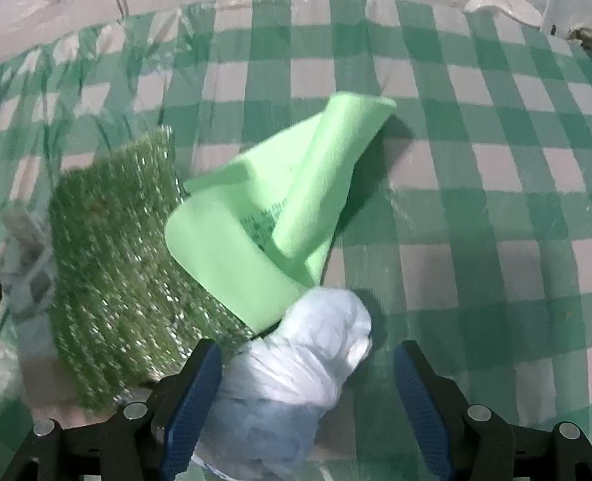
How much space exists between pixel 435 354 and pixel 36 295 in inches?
7.79

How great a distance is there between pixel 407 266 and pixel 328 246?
0.043 metres

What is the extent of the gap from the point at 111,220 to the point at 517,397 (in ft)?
0.695

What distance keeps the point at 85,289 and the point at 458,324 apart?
172 mm

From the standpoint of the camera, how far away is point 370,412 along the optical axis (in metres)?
0.137

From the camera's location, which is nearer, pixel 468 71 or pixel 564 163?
pixel 564 163

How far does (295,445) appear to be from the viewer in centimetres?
9.8

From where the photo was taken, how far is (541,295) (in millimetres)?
151

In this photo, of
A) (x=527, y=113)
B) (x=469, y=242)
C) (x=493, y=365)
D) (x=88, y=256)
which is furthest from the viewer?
(x=527, y=113)

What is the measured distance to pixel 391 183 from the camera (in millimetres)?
182

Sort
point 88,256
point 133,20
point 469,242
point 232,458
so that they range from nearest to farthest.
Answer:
point 232,458 < point 88,256 < point 469,242 < point 133,20

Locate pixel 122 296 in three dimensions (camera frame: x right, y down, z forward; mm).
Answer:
(-66, 20, 113)

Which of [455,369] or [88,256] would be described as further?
[455,369]

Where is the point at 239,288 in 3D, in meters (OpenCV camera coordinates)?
(-0.022, 0.018, 0.125)

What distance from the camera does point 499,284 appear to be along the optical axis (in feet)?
0.515

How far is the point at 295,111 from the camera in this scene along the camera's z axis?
0.199 m

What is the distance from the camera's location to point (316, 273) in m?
0.163

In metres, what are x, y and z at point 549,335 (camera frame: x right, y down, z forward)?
(0.144, 0.051, 0.143)

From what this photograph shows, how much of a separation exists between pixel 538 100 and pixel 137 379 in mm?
310

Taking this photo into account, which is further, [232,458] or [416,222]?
[416,222]

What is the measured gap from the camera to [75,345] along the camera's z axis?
105mm

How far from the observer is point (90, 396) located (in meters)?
0.102

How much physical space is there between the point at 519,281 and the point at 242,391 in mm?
156
